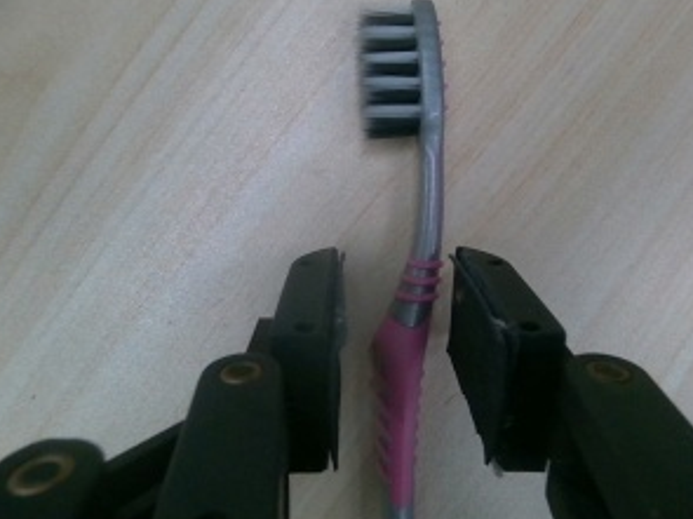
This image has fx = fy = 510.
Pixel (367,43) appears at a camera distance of 0.110 meters.
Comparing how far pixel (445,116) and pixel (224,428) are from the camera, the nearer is pixel (224,428).
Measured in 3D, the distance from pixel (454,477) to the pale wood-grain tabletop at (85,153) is 0.112 meters.
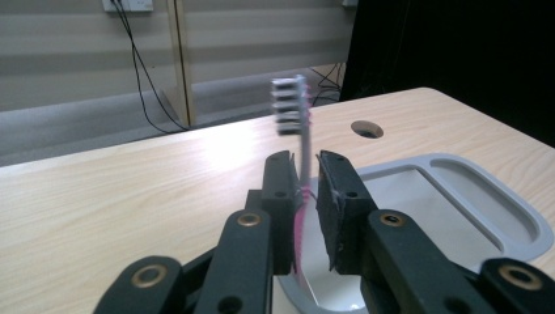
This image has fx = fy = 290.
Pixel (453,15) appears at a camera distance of 1.118 meters.
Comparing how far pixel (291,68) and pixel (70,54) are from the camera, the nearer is pixel (70,54).
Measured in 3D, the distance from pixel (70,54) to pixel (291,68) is 1.093 meters.
